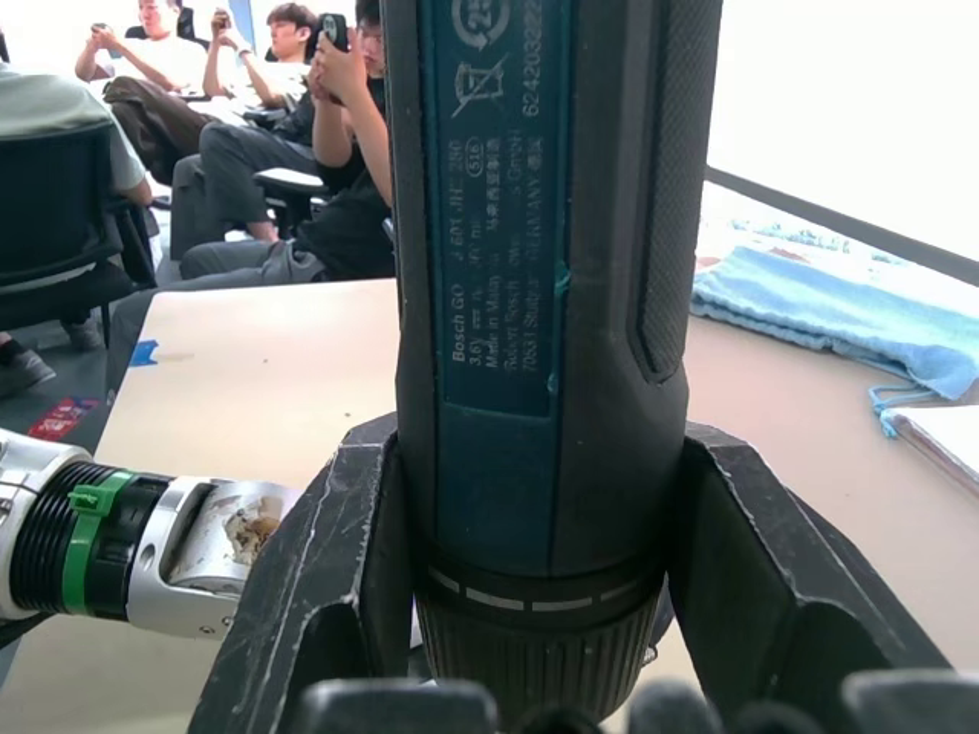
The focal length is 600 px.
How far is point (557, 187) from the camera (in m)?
0.058
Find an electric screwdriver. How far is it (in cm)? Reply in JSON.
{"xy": [548, 121], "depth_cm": 5.7}
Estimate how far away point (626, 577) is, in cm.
7.7
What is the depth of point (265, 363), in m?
0.478
